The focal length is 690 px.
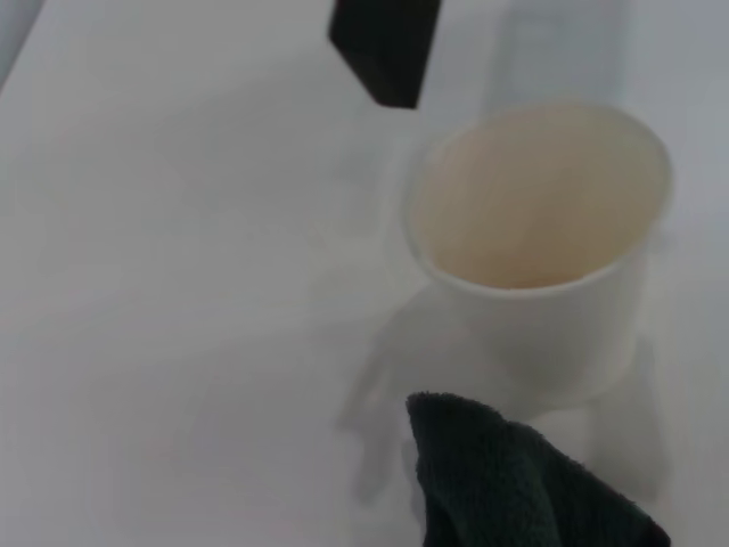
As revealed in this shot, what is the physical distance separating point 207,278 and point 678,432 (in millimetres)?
207

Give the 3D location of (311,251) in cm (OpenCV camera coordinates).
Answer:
(-2.1, -1.2, 31.6)

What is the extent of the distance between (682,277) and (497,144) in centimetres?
9.2

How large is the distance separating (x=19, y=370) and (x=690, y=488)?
283 mm

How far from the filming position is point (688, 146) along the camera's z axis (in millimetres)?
287

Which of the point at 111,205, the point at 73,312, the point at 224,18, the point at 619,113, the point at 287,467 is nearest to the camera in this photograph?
the point at 619,113

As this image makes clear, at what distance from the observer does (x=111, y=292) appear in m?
0.341

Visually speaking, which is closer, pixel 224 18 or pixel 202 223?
pixel 202 223

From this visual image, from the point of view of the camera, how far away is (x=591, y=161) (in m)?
0.209

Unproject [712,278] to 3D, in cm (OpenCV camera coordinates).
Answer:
(12.6, 0.1, 24.8)

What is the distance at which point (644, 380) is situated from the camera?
0.233 m

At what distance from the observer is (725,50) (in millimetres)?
313

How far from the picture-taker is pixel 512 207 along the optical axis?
23.1cm

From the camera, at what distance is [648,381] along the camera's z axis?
0.232 meters

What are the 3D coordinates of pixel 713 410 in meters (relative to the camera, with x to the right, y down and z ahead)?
(0.112, 0.042, 0.220)

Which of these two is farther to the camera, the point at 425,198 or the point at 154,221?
the point at 154,221

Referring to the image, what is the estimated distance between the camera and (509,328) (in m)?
0.189

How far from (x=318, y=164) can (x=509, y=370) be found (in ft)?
0.551

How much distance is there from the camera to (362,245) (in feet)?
1.013

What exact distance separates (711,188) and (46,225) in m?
0.333

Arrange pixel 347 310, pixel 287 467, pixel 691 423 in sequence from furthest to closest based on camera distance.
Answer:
pixel 347 310 → pixel 287 467 → pixel 691 423

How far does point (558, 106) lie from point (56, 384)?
0.243 meters
